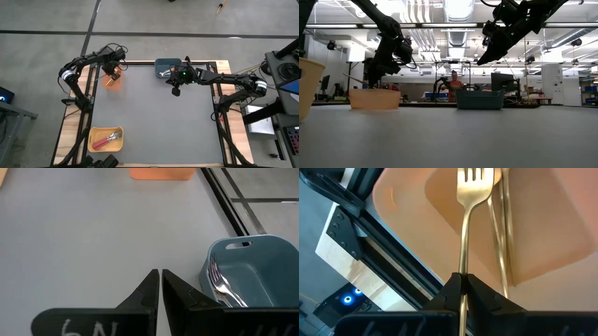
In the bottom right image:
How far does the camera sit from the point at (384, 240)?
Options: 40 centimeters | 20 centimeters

20 centimeters

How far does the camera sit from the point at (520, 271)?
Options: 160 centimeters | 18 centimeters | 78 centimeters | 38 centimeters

18 centimeters

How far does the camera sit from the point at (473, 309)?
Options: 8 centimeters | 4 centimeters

8 centimeters

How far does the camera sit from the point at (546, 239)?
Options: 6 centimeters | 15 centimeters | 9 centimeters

15 centimeters

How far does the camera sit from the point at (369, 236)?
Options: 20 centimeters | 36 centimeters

20 centimeters

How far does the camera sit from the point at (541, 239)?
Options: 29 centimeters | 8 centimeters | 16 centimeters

16 centimeters

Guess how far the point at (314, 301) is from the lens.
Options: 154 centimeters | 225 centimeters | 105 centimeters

225 centimeters

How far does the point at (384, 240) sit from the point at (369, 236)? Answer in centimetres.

2 centimeters

